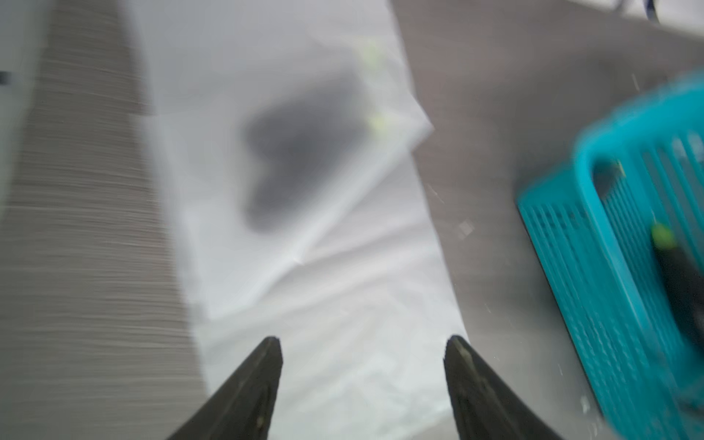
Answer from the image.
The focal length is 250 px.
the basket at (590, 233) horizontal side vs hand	right
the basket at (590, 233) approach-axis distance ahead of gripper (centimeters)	12
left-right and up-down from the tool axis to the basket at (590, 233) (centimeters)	right: 20; down: 2
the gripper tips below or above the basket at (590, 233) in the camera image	below
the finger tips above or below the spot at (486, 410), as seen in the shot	above
